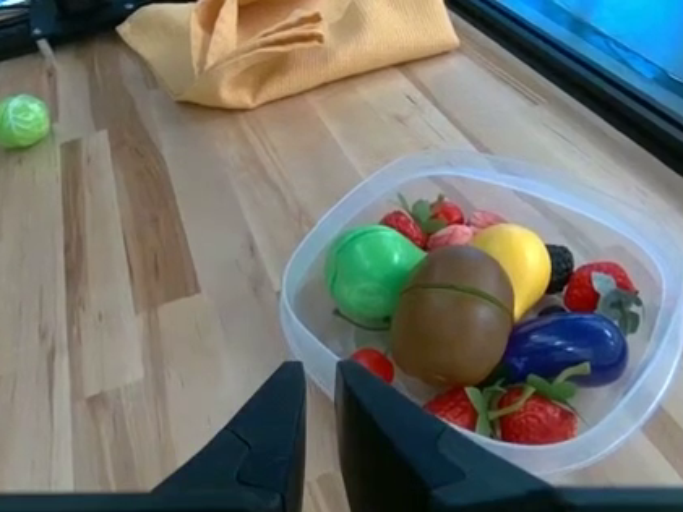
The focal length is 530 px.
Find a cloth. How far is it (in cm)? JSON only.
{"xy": [239, 54], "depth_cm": 44.9}
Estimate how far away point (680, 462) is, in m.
0.234
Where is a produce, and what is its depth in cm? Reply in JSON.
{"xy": [451, 318], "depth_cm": 22.0}
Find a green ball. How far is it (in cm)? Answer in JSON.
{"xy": [18, 114], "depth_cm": 46.8}
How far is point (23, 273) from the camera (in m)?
0.377
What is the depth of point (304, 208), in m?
0.376
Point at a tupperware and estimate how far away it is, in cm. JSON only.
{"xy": [575, 216], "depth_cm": 29.3}
